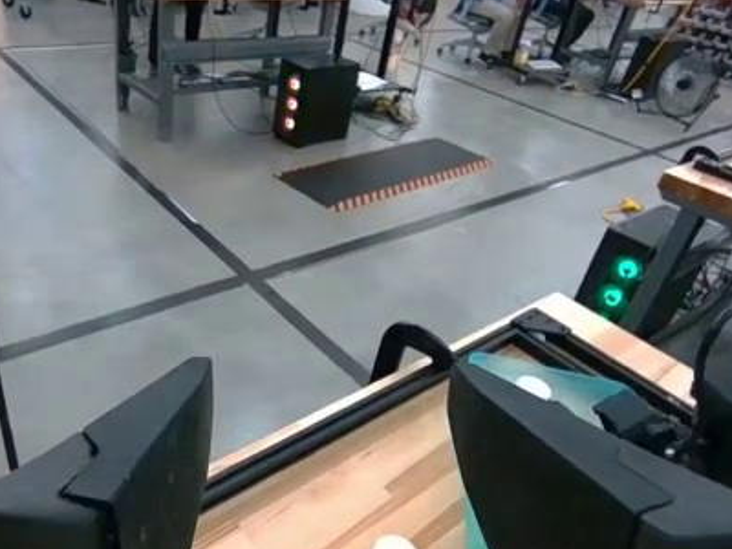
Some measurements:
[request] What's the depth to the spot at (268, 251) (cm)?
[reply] 269.3
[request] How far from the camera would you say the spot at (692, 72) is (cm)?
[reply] 583.1
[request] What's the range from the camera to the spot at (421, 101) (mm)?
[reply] 5290
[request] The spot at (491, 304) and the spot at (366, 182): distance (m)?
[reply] 1.247
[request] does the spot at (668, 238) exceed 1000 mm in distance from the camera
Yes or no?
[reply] yes
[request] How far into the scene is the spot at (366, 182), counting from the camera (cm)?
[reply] 357.9
